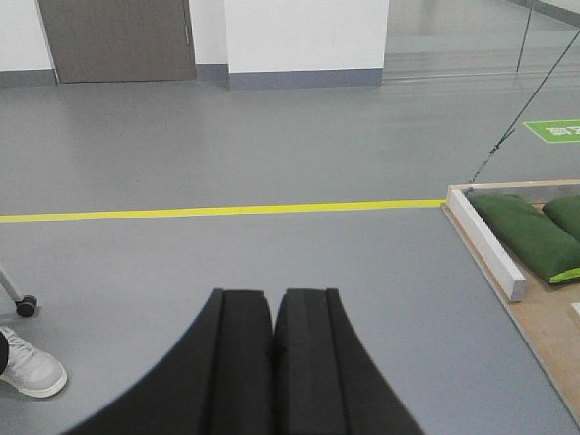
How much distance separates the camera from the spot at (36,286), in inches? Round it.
approx. 58 inches

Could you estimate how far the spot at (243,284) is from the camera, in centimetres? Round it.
approx. 145 centimetres

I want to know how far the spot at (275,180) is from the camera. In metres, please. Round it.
approx. 2.02 metres

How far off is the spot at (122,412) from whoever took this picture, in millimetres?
approx. 81 millimetres

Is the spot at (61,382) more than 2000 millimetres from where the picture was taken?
no

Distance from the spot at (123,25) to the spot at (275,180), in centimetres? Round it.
approx. 174 centimetres

